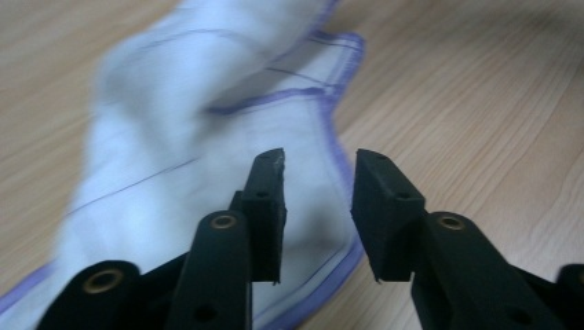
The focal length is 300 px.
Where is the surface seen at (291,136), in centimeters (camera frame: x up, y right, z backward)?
(1.6, -0.1, -17.1)

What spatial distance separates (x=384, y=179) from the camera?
0.083 metres

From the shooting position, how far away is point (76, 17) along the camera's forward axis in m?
0.248

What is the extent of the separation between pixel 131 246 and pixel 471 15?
0.851ft

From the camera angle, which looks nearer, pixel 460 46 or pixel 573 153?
pixel 573 153

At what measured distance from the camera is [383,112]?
0.571 ft

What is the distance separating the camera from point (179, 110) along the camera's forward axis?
0.180 meters

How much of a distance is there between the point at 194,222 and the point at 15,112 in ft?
0.530

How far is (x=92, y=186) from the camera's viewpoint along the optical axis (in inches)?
6.47

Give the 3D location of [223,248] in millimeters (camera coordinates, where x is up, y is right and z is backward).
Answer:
(-18, -14, -63)

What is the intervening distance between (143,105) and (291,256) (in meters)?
0.132

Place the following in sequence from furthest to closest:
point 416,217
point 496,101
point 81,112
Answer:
point 81,112, point 496,101, point 416,217

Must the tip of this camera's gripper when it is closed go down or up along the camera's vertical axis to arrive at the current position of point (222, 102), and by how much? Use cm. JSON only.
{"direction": "up", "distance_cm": 4.7}

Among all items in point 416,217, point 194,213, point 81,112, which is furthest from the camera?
point 81,112

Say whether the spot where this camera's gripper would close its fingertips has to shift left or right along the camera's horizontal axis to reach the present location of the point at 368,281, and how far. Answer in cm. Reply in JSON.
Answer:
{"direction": "right", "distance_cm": 2.4}

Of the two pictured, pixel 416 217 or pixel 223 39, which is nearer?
pixel 416 217

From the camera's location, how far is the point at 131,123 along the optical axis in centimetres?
18.3

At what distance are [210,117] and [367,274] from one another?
122 mm

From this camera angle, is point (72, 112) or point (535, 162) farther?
point (72, 112)

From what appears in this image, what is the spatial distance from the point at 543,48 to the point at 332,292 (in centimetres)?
20.1

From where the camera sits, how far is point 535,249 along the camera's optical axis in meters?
0.130

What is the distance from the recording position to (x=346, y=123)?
17.2 cm

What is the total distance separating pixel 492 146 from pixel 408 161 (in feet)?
0.150

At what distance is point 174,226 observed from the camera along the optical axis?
0.144 metres

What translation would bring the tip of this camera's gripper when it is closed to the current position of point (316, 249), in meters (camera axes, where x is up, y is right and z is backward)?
(-0.032, 0.001, -0.025)

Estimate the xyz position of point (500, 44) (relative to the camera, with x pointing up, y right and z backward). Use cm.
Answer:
(7.9, 13.6, -19.4)

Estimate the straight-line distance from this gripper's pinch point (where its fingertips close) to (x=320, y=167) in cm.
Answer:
4.7
